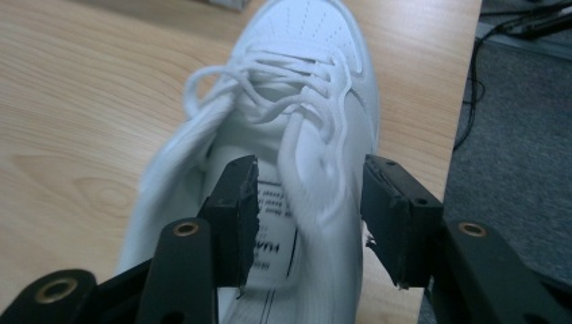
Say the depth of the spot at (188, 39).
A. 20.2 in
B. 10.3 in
B. 10.3 in
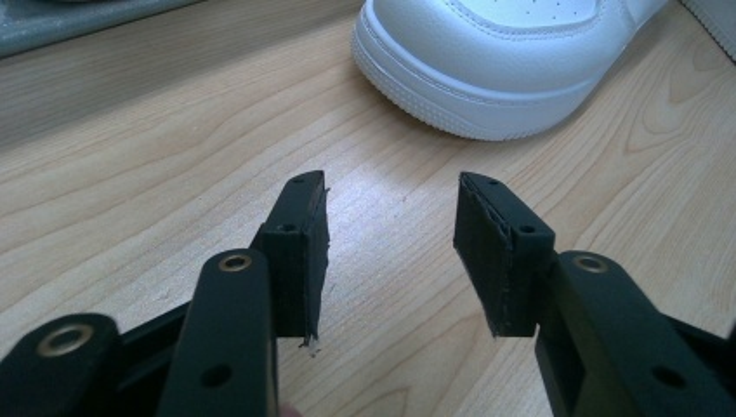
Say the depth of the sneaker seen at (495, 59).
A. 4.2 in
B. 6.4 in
B. 6.4 in
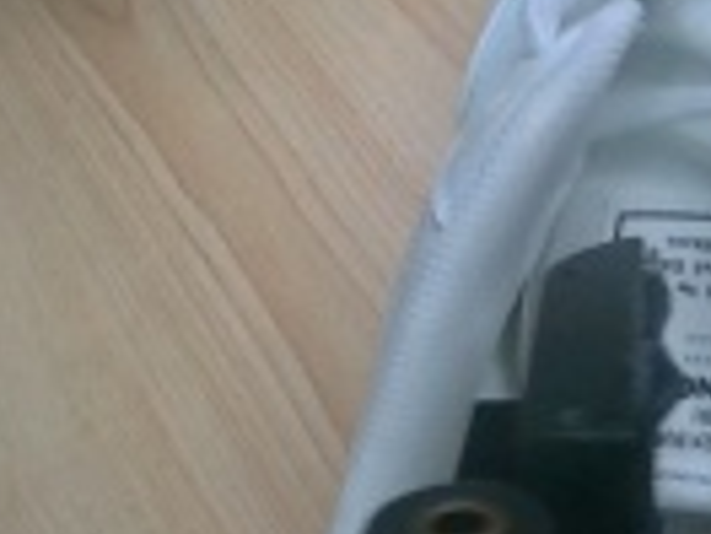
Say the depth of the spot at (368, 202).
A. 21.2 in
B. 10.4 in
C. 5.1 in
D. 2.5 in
B. 10.4 in
